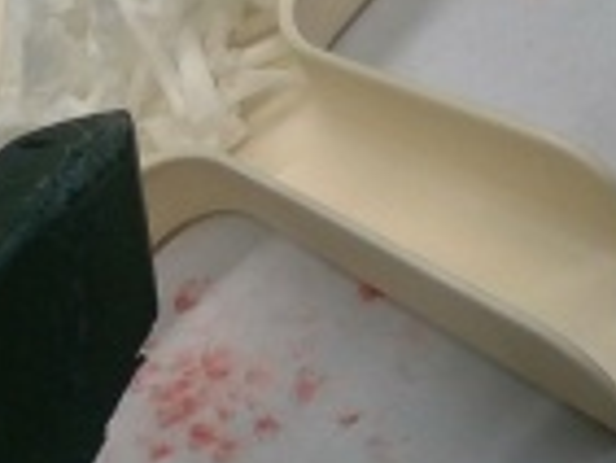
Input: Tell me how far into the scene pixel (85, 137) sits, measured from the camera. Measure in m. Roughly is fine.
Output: Roughly 0.10 meters.
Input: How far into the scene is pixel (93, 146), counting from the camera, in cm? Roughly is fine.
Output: Roughly 10 centimeters.
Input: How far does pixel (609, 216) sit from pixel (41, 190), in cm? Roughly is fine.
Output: Roughly 8 centimeters.
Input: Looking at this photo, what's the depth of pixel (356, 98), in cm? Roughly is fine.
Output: Roughly 16 centimeters.
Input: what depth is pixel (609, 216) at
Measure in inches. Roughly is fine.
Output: Roughly 5 inches.
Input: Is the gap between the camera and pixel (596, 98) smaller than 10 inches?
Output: Yes.
